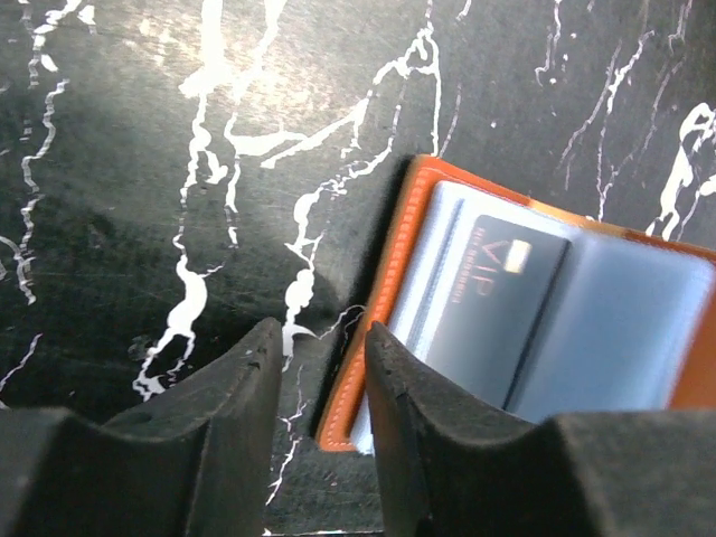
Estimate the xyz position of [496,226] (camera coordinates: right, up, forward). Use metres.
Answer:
(0.045, 0.014, 0.161)

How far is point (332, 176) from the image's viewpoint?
5.70 inches

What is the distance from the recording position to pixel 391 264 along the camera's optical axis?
6.20 inches

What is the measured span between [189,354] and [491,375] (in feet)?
0.358

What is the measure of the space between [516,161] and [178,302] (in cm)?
12.5

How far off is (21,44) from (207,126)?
43 millimetres

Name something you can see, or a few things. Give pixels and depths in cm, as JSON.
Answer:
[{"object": "black credit card", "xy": [506, 303], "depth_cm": 17.3}, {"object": "pale blue-white card", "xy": [433, 281], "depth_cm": 16.0}]

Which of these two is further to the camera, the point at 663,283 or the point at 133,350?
the point at 663,283

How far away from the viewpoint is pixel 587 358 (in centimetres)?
16.9

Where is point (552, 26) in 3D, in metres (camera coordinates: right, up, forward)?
(0.066, 0.082, 0.169)

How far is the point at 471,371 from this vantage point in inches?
7.02

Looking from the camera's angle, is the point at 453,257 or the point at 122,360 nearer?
the point at 122,360

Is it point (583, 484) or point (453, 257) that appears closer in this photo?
point (583, 484)

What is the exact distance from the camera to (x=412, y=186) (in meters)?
0.154

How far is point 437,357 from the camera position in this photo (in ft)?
0.558

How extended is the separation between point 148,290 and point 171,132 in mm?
42

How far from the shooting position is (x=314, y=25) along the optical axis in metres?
0.130

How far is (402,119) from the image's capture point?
151mm
